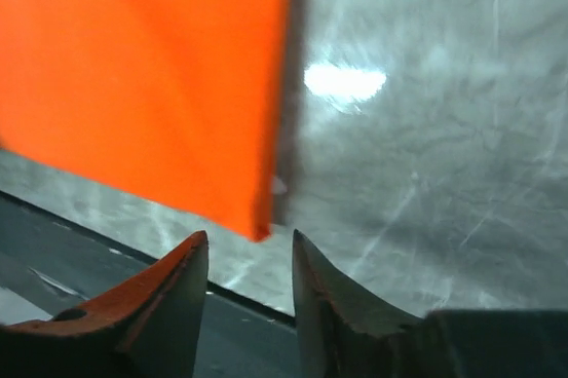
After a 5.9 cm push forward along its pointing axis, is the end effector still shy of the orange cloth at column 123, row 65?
yep
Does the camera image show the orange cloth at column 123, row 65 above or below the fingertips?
above
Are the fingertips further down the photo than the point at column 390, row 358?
nope
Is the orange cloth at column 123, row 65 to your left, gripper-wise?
yep
